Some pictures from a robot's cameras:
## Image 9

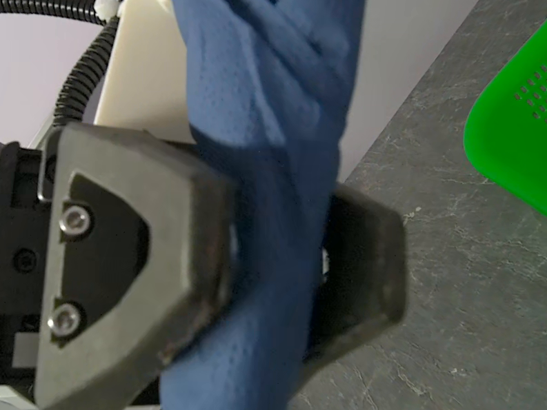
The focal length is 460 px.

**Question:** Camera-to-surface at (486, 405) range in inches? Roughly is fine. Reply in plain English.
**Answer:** That's 16 inches.

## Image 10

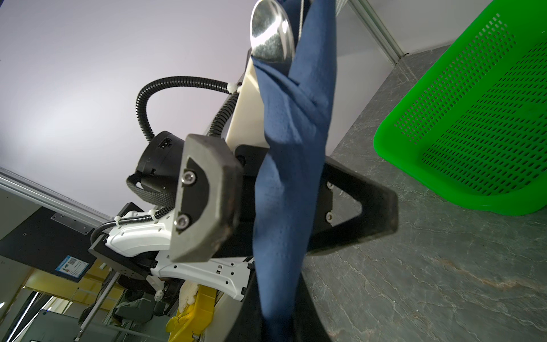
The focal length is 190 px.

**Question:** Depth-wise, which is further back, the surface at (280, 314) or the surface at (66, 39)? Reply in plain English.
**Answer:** The surface at (66, 39) is the more distant one.

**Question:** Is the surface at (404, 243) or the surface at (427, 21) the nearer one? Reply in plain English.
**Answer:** The surface at (404, 243) is the nearer one.

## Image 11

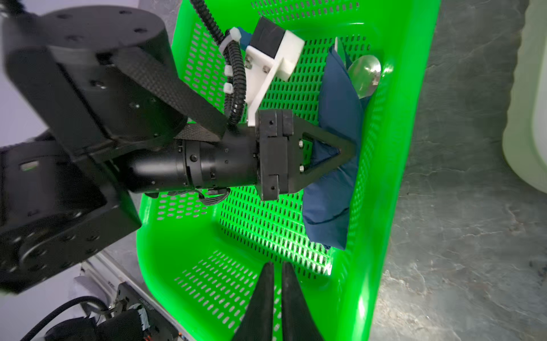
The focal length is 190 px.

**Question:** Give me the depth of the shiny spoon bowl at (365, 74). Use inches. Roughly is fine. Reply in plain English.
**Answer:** 8 inches from the camera.

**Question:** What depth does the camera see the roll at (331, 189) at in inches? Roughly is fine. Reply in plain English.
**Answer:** About 8 inches.

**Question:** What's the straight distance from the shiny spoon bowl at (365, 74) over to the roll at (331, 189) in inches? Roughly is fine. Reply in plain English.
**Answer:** Somewhere around 5 inches.

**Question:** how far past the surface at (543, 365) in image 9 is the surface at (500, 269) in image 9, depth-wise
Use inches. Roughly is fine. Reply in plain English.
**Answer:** By about 3 inches.

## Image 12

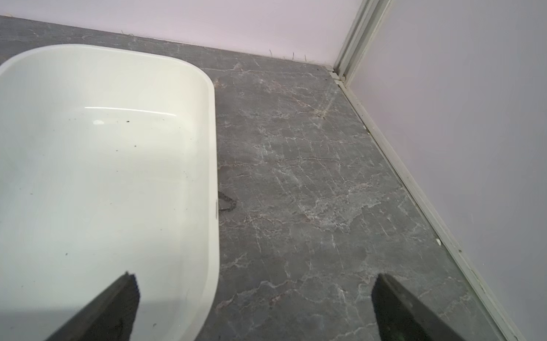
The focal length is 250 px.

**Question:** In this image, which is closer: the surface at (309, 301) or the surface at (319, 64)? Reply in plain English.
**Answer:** The surface at (309, 301) is in front.

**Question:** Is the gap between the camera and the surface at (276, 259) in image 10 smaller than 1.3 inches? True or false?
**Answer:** False

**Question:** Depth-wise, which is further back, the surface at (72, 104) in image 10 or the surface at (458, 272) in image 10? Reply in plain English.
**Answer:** It would be the surface at (72, 104) in image 10.

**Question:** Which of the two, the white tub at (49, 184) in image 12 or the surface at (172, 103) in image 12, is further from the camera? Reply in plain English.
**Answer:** The surface at (172, 103) in image 12 is more distant.

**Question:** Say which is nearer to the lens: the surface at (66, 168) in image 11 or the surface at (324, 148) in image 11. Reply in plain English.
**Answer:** Going with the surface at (66, 168) in image 11.

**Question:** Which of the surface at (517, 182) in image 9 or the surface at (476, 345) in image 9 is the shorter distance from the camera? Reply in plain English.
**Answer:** The surface at (517, 182) in image 9 is closer.

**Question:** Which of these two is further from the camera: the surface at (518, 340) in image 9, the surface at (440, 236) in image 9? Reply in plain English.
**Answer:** The surface at (440, 236) in image 9, it's more distant.

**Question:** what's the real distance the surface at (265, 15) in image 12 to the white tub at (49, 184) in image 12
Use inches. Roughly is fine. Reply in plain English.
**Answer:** They're about 16 inches apart.

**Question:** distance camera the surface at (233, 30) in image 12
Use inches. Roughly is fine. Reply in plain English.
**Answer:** Around 17 inches.

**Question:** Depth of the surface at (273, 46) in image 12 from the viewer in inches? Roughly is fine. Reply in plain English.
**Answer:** Roughly 19 inches.

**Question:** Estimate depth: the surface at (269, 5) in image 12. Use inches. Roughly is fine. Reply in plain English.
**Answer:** Close to 16 inches.

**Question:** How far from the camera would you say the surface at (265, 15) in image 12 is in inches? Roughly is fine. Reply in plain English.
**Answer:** It's roughly 17 inches from the lens.

